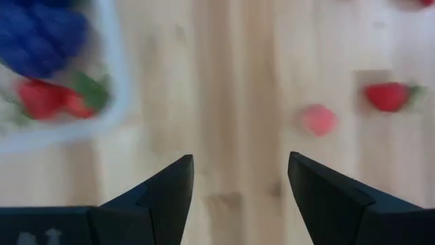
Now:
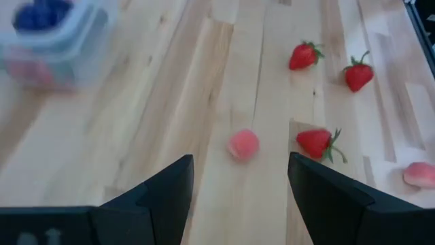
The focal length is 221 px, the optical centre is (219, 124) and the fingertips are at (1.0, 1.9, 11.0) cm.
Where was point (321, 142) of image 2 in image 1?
[395, 98]
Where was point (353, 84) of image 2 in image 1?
out of view
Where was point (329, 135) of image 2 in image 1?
[405, 88]
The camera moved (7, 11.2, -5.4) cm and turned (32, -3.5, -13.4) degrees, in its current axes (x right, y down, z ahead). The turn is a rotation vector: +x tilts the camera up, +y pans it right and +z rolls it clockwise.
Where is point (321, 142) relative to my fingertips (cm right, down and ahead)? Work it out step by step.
Match in image 1: (395, 98)
Lens distortion: small
Without the rotation = (395, 98) rotated by (-32, 3.5, 13.4) degrees = (436, 286)
Parallax in y = 286 − 142 = 144 px
Pixels from centre = 286 − 124 = 162 px
Depth = (focal length × move down − pixels from centre × move ahead) ÷ parallax = (221 × 11.2 − 162 × (-5.4)) ÷ 144 = (2475.2 − (-874.8)) ÷ 144 = 3350 ÷ 144 = 23.3 cm
Right of the camera = (x − centre x) × depth ÷ focal length = (321 − 219) × 23.3 ÷ 221 = 10.8 cm
Down from the camera = (y − centre y) × depth ÷ focal length = (142 − 124) × 23.3 ÷ 221 = 1.9 cm
From the fingertips = (right, down, depth) − fingertips = (10.8, 1.9, 23.3) − (1.0, 1.9, 11.0) = (9.8, 0.0, 12.3) cm
Between the fingers? no
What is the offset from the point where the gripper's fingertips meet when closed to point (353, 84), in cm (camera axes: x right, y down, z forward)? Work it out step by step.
Match in image 1: out of view, so can't triangulate
Depth by eye ≈ 29.2 cm
Right of the camera ≈ 17.9 cm
Down from the camera ≈ -5.5 cm
From the fingertips = (right, down, depth) − fingertips = (17.9, -5.5, 29.2) − (1.0, 1.9, 11.0) = (16.9, -7.4, 18.2) cm
Between the fingers? no
